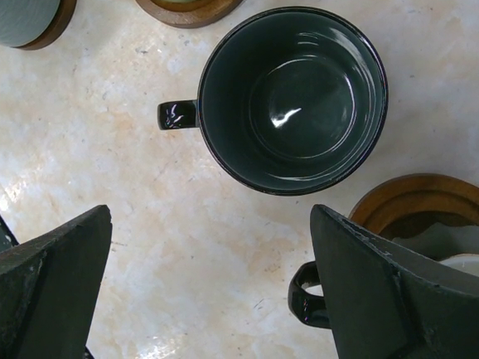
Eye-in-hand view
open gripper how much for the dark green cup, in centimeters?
8.9 centimetres
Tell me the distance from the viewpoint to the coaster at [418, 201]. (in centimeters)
23.5 centimetres
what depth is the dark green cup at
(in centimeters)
25.2 centimetres
